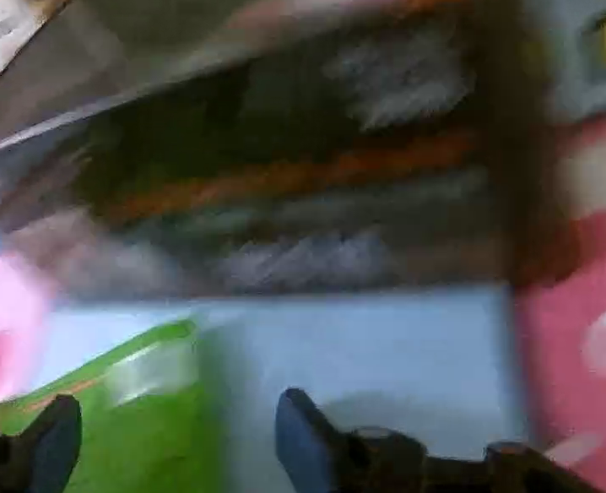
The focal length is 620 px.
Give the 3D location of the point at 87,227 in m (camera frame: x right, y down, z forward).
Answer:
(-0.065, -0.006, 0.183)

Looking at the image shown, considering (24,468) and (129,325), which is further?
(129,325)

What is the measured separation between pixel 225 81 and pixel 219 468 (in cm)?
9.9

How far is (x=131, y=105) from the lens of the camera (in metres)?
0.139

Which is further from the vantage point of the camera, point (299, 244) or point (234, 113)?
point (299, 244)

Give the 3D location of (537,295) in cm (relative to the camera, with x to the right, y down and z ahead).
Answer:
(5.9, 1.2, 14.9)

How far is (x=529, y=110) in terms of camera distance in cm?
11.4

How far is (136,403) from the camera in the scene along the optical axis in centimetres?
16.8

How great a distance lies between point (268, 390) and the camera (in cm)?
16.9

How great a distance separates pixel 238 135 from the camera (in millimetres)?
137

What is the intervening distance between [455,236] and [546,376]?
3.9cm

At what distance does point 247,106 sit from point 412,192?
1.57 inches

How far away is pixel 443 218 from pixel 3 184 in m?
0.130

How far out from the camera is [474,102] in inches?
4.47

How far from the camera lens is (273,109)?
128mm

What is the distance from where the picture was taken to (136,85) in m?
0.137

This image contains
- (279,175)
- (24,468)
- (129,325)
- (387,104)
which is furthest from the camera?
(129,325)

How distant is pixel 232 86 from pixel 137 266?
0.085 meters

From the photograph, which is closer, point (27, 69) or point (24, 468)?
point (24, 468)

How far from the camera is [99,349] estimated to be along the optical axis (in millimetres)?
212

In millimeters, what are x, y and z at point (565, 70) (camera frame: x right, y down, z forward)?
(94, -60, 202)

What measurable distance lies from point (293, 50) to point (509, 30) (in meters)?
0.041

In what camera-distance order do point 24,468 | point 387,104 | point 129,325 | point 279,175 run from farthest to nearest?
point 129,325
point 279,175
point 387,104
point 24,468
